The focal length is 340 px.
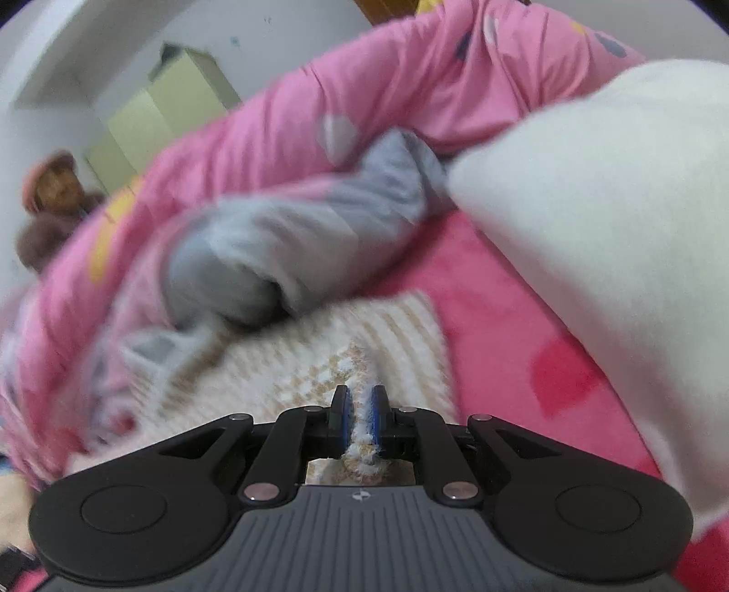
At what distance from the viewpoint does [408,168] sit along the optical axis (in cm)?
32.6

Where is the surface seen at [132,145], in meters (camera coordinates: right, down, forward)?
(-1.454, -1.041, 1.593)

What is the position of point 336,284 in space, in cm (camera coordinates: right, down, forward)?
(-2.0, -2.0, 26.3)

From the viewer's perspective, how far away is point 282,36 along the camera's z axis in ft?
5.529

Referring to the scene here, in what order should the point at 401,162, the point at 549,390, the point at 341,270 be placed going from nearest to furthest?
1. the point at 549,390
2. the point at 341,270
3. the point at 401,162

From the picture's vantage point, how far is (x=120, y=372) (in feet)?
1.082

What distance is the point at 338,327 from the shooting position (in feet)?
0.749

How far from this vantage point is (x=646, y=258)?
0.068m

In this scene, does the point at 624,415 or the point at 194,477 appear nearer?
the point at 194,477

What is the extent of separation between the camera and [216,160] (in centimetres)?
33.5

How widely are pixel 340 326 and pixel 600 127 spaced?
0.190 m

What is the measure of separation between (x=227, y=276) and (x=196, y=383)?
0.119 metres

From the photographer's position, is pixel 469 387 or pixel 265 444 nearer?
pixel 265 444

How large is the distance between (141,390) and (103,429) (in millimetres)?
175

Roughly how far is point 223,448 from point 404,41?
420 mm

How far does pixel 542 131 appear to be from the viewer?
0.127 m

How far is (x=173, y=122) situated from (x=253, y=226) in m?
2.072

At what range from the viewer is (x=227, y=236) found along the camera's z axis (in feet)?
0.706

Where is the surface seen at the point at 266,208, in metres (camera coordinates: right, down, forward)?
(-0.067, -0.072, 0.224)

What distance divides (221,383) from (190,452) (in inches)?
7.75

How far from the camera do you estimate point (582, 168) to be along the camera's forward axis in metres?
0.096

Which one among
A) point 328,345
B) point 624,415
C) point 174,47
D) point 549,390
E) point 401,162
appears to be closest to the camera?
point 624,415

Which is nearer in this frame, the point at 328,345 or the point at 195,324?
the point at 328,345
